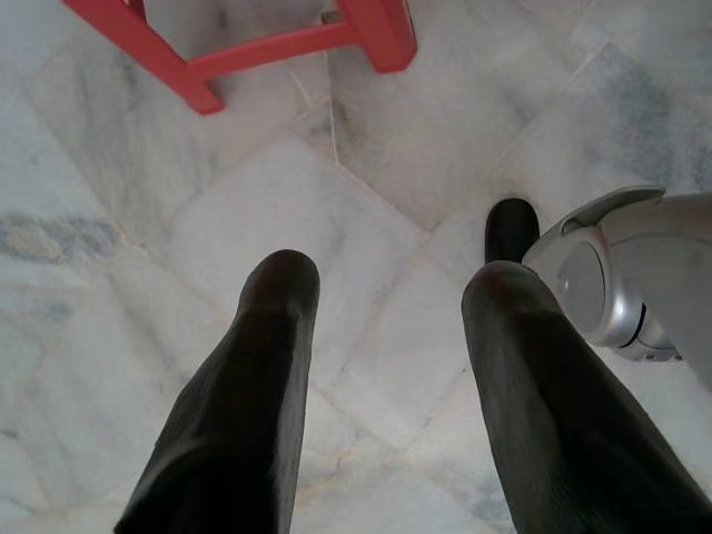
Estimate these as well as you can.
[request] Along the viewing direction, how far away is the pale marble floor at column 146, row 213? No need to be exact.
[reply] Approximately 28 inches
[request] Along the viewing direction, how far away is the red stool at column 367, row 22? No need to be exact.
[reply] Approximately 19 inches
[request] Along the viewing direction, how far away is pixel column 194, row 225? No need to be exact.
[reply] Approximately 27 inches
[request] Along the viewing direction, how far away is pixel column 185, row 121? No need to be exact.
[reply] Approximately 26 inches
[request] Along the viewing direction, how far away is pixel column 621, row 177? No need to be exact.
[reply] Approximately 23 inches
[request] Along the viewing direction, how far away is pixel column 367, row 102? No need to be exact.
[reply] Approximately 25 inches
